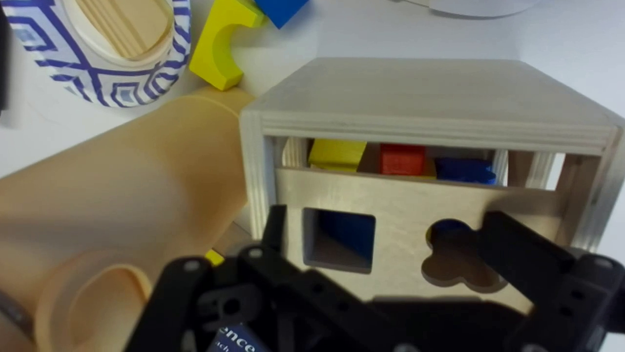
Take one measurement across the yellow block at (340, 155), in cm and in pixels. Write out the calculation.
Actual size: about 3.1 cm
Edges: (310, 153), (362, 157)
Size in pixels = sqrt((362 - 310)^2 + (157 - 153)^2) = 52 px
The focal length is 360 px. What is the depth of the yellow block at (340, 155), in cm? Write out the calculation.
Distance from the camera = focal length * actual size / size in pixels = 360 * 3.1 / 52 = 21.5 cm
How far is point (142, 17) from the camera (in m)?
0.264
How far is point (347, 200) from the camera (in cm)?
16.4
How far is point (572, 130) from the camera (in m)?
0.125
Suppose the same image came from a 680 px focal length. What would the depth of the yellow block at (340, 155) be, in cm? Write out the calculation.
Distance from the camera = focal length * actual size / size in pixels = 680 * 3.1 / 52 = 40.5 cm
